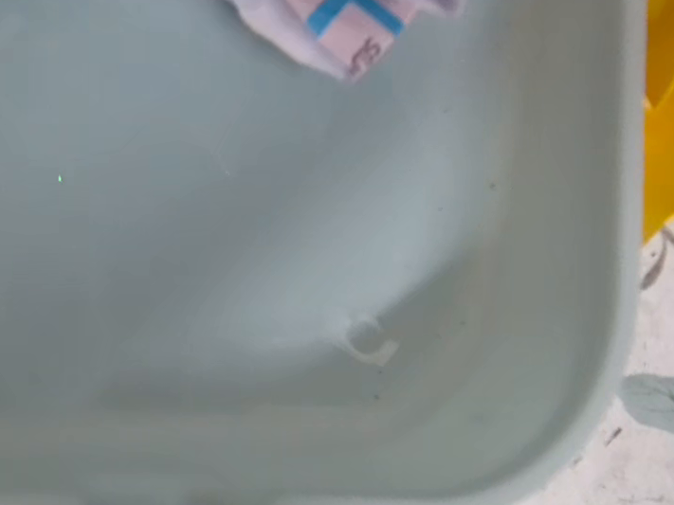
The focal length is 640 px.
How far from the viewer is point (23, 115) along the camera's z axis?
0.300 feet

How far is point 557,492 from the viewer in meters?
0.150

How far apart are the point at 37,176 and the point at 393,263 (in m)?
0.057

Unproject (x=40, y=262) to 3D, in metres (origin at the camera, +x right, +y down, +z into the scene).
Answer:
(-0.045, 0.001, 0.091)

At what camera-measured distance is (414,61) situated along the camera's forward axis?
11.3cm

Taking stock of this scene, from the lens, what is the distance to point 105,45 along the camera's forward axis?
96 mm

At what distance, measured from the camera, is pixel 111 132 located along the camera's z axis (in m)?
0.096

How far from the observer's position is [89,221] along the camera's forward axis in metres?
0.094

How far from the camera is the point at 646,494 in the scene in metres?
0.157

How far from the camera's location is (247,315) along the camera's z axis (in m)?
0.101

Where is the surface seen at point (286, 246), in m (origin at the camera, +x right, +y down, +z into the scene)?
(-0.009, -0.001, 0.103)

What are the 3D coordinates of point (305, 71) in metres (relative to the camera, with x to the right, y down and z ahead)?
(-0.006, -0.026, 0.106)

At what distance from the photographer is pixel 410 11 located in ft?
0.365
